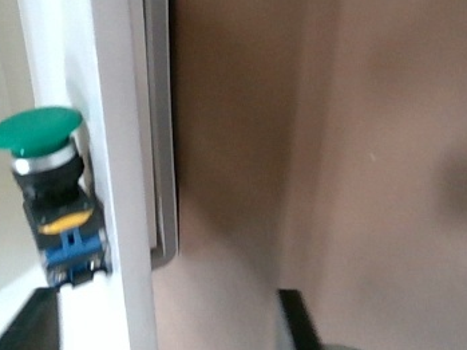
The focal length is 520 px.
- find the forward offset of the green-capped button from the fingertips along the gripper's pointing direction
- 4.0 centimetres
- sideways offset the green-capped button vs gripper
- 5.2 centimetres left
